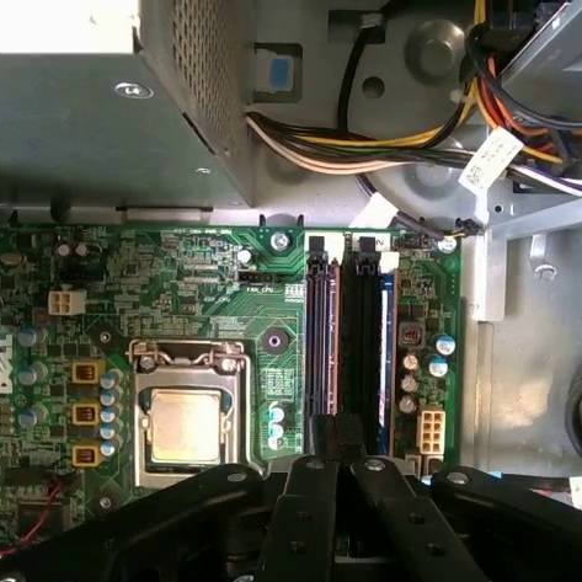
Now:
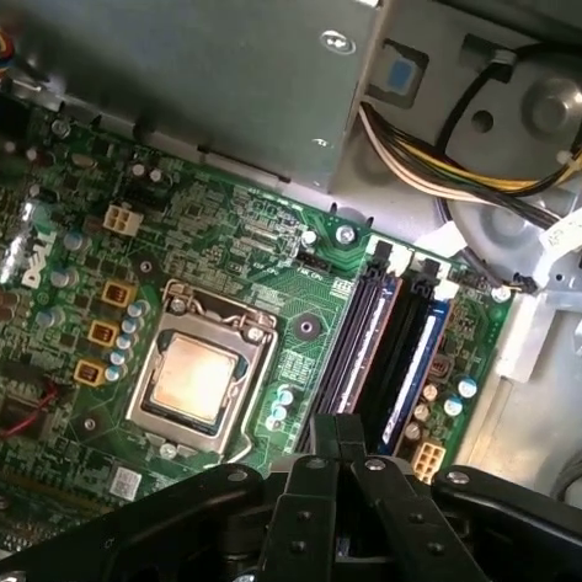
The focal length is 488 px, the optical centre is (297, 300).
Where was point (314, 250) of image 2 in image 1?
[256, 266]
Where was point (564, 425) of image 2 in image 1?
[556, 346]
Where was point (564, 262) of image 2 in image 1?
[496, 193]
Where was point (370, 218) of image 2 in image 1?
[300, 216]
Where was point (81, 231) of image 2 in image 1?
[33, 326]
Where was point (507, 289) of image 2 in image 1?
[451, 238]
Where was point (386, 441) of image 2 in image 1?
[383, 423]
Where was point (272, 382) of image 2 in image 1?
[261, 403]
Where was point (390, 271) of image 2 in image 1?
[331, 261]
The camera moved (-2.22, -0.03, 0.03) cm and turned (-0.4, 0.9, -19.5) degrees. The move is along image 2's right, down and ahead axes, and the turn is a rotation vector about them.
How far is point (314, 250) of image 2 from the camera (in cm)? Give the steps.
Match in image 1: (256, 266)
Lens distortion: small
Without the rotation = (256, 266) rotated by (0.4, -0.9, 19.5) degrees = (263, 250)
Disparity in x = 263 - 314 = -51 px
Pixels from centre = 263 - 297 = -34 px
Depth = (focal length * move right - pixels from centre * move ahead) / disparity = (488 * (-2.22) - (-34) * 0.03) / (-51) = (-1083.36 - (-1.02)) / (-51) = -1082.34 / (-51) = 21.2 cm
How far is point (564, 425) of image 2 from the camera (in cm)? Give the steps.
Match in image 1: (556, 346)
Lens distortion: small
Without the rotation = (556, 346) rotated by (0.4, -0.9, 19.5) degrees = (517, 424)
Disparity in x = 517 - 564 = -47 px
Pixels from centre = 517 - 297 = 220 px
Depth = (focal length * move right - pixels from centre * move ahead) / disparity = (488 * (-2.22) - 220 * 0.03) / (-47) = (-1083.36 - 6.6) / (-47) = -1089.96 / (-47) = 23.2 cm
